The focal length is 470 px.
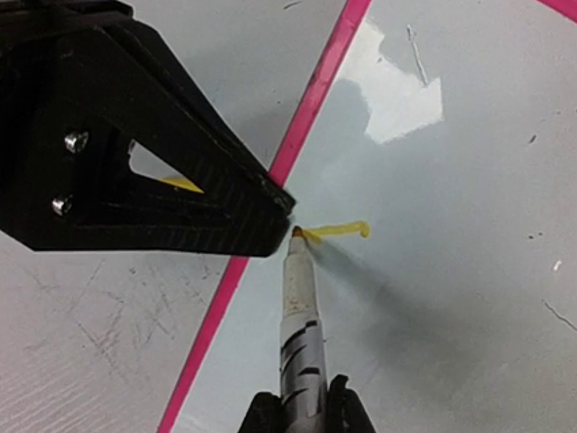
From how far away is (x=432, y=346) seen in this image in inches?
5.06

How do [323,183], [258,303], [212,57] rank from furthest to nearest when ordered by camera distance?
[212,57]
[258,303]
[323,183]

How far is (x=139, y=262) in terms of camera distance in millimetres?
330

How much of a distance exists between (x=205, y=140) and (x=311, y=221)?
36 mm

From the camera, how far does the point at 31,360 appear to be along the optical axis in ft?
0.931

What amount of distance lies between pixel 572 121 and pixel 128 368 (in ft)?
0.956

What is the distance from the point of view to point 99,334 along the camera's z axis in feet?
0.985

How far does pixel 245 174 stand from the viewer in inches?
4.97

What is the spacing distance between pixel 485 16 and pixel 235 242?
0.295 feet

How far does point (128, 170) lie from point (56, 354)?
20.8cm

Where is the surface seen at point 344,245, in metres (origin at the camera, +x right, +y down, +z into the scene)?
(0.015, 0.008, 0.127)

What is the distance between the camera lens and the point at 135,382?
0.947 ft

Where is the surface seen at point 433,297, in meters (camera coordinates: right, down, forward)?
(0.039, 0.023, 0.123)

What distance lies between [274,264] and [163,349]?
197mm

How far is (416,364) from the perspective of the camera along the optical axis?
0.133 meters

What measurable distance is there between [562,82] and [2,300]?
14.06 inches

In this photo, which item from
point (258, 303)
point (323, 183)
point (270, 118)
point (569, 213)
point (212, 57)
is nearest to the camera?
point (569, 213)

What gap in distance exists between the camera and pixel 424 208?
115 millimetres

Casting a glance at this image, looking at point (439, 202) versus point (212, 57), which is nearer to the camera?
point (439, 202)

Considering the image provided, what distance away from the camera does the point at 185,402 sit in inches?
7.01

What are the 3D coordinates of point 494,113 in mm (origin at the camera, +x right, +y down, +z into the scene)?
(48, -23, 100)

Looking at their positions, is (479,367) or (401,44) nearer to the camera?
(401,44)

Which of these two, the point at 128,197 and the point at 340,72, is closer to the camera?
the point at 340,72
